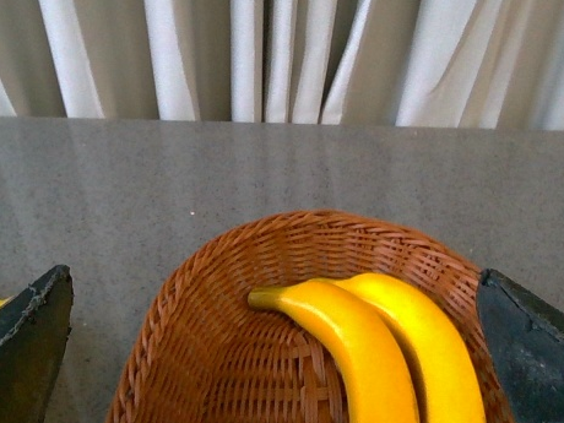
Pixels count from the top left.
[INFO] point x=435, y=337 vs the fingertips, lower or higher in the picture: lower
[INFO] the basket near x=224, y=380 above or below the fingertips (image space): below
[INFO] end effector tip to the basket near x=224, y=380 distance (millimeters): 254
